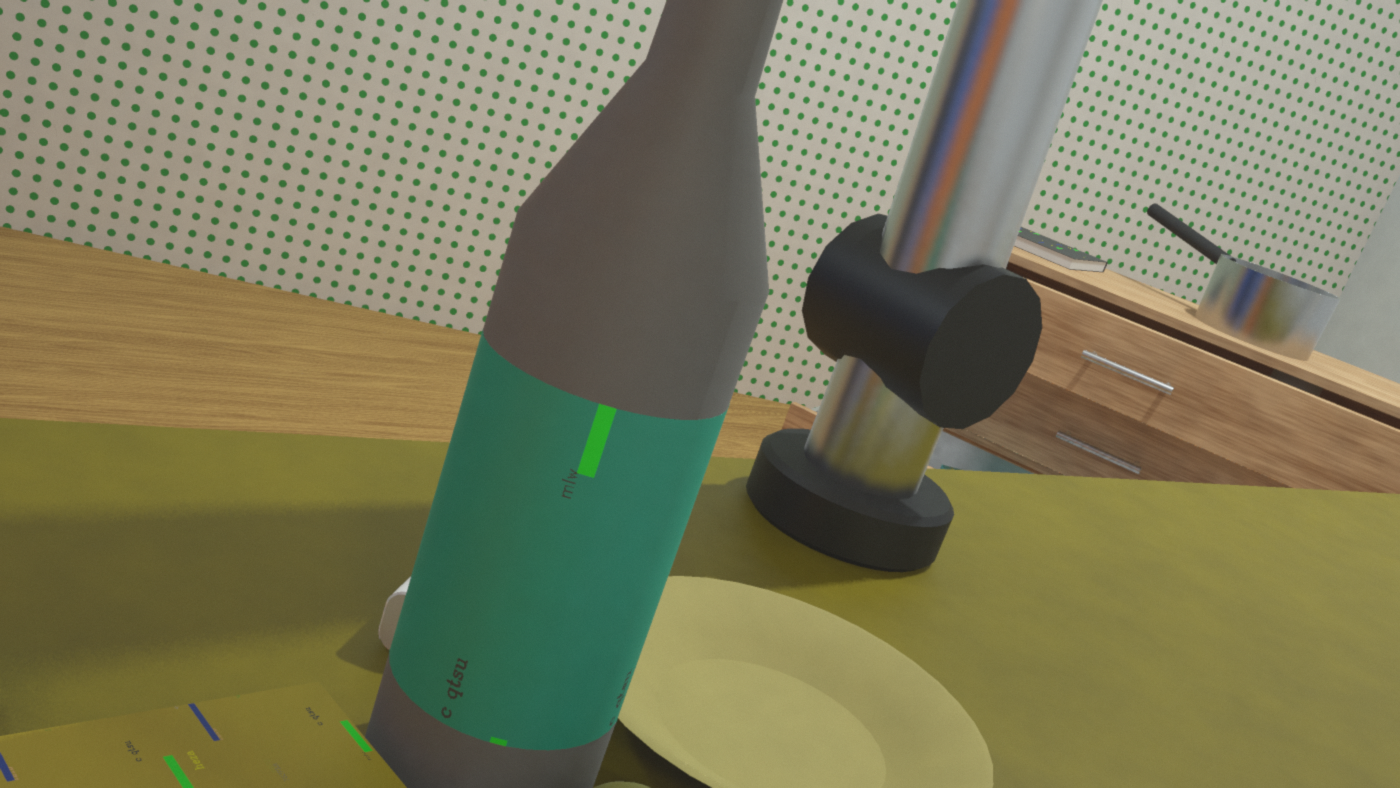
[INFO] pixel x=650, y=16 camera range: 281.5 cm
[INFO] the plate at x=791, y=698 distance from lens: 53.6 cm
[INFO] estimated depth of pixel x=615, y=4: 278.6 cm
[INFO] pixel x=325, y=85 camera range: 269.1 cm
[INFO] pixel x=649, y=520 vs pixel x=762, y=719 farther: pixel x=762, y=719
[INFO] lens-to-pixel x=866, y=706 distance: 54.3 cm
